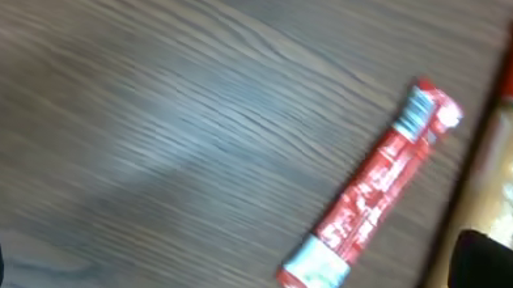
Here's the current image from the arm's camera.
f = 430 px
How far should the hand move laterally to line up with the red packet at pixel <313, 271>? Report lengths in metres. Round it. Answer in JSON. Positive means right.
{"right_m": 0.05}
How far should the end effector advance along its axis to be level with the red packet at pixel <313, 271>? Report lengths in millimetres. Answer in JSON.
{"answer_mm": 105}
